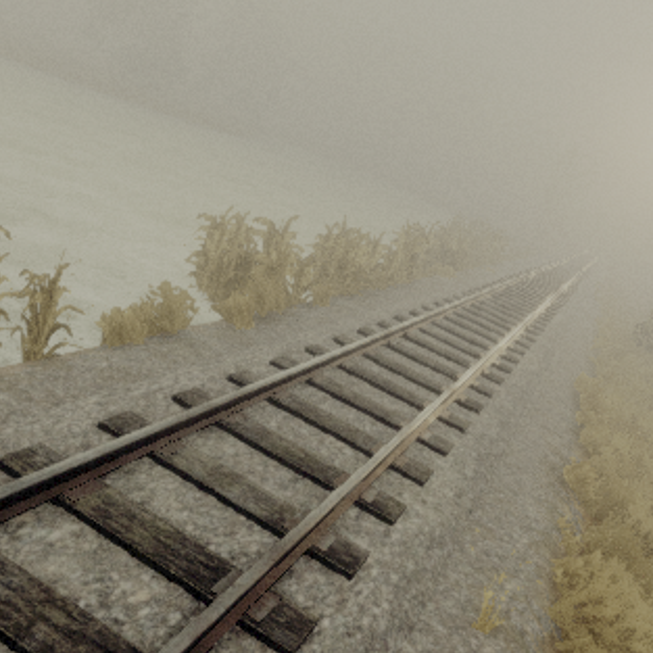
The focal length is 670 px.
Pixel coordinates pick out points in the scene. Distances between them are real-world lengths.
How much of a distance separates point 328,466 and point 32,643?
127 inches

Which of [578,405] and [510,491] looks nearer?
[510,491]

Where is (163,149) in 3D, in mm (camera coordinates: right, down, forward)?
(-7303, -8211, 31264)

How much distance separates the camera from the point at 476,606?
18.5 ft

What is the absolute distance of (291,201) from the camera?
100ft

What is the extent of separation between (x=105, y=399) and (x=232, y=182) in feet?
78.7

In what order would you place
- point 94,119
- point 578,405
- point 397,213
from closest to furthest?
point 578,405 < point 94,119 < point 397,213

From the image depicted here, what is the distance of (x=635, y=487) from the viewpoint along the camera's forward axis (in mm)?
10160

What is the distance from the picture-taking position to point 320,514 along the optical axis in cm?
540

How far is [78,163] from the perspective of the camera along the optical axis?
20.9 meters

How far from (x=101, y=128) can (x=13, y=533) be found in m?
28.5

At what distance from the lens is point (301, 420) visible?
7.41 meters

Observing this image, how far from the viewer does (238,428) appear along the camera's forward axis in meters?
6.64

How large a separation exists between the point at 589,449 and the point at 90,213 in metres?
12.0

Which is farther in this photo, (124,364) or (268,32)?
(268,32)

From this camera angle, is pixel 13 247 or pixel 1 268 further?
pixel 13 247

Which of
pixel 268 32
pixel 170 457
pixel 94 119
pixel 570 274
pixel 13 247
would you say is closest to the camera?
pixel 170 457

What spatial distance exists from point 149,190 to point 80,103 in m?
17.1

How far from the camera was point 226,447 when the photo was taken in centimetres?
634

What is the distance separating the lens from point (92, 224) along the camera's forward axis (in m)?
15.2

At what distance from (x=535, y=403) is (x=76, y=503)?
28.7ft
